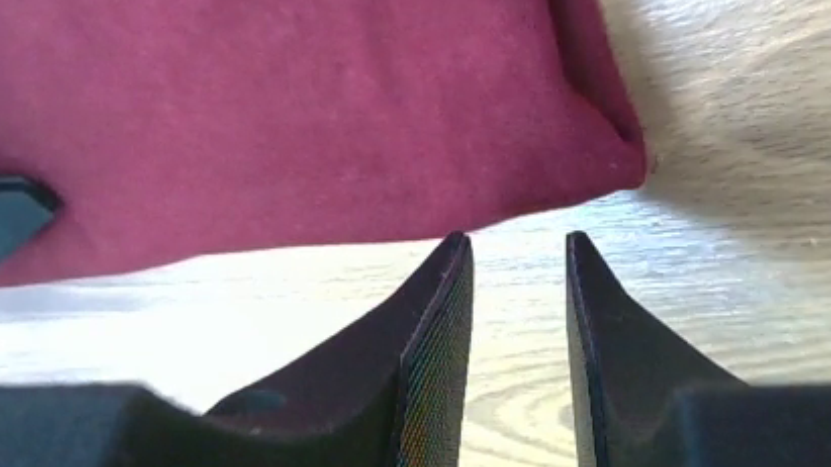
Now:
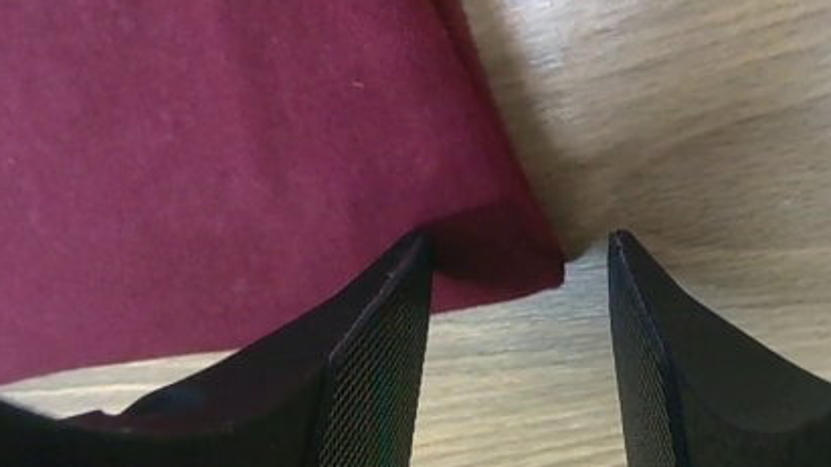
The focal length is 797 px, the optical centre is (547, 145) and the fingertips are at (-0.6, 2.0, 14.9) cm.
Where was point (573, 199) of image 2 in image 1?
[671, 106]
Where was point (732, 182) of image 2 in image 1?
out of view
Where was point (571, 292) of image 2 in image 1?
[667, 202]
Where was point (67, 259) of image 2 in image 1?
[192, 148]
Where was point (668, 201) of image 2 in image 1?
[769, 107]
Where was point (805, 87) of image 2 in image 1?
out of view
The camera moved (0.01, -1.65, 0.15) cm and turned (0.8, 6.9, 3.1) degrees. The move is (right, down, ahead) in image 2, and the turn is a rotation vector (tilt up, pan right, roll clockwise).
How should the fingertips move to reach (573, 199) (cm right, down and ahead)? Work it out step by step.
Same point in image 1: (671, 106)
Lens distortion: small
Corrected for the turn = (671, 106) rotated by (-0.8, -6.9, -3.1) degrees = (572, 114)
Disparity in y = 114 − 199 = -85 px
Pixels from centre = 114 − 145 = -31 px
Depth = (focal length × move down − pixels from centre × move ahead) ÷ disparity = (797 × (-1.65) − (-31) × 0.15) ÷ (-85) = (-1315.05 − (-4.65)) ÷ (-85) = -1310.4 ÷ (-85) = 15.4 cm
Right of the camera = (x − centre x) × depth ÷ focal length = (573 − 547) × 15.4 ÷ 797 = 0.5 cm
Down from the camera = (y − centre y) × depth ÷ focal length = (199 − 145) × 15.4 ÷ 797 = 1.0 cm
Offset = (right, down, depth) − fingertips = (0.5, 1.0, 15.4) − (-0.6, 2.0, 14.9) = (1.1, -1.0, 0.5) cm
Between the fingers? maybe
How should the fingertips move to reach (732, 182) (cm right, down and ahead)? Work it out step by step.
Same point in image 1: out of view, so can't triangulate
Depth by eye ≈ 14.0 cm
Right of the camera = (x − centre x) × depth ÷ focal length = (732 − 547) × 14.0 ÷ 797 = 3.2 cm
Down from the camera = (y − centre y) × depth ÷ focal length = (182 − 145) × 14.0 ÷ 797 = 0.6 cm
Offset = (right, down, depth) − fingertips = (3.2, 0.6, 14.0) − (-0.6, 2.0, 14.9) = (3.8, -1.4, -0.9) cm
Between the fingers? maybe
